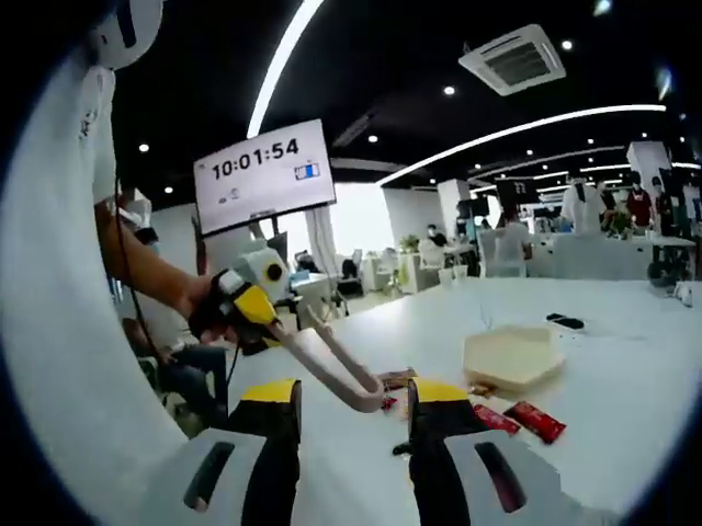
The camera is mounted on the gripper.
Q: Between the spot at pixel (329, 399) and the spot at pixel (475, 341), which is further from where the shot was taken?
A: spot at pixel (475, 341)
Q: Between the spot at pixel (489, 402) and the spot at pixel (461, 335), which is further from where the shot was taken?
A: spot at pixel (461, 335)
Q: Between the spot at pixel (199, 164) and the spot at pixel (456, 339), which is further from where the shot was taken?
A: spot at pixel (199, 164)
